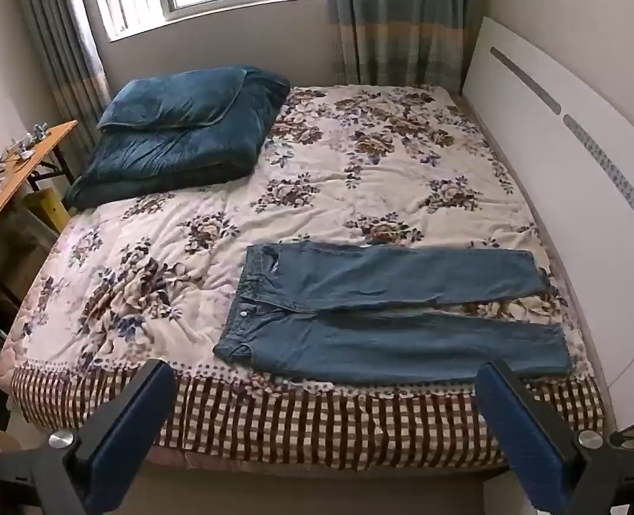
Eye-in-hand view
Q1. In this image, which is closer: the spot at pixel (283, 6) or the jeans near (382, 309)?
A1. jeans near (382, 309)

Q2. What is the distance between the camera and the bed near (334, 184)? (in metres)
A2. 1.213

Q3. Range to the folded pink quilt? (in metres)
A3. Folded pink quilt not visible.

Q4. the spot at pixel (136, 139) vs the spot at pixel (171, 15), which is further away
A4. spot at pixel (171, 15)

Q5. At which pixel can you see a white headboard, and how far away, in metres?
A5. (589, 184), 0.769 metres

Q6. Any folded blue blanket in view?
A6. Yes.

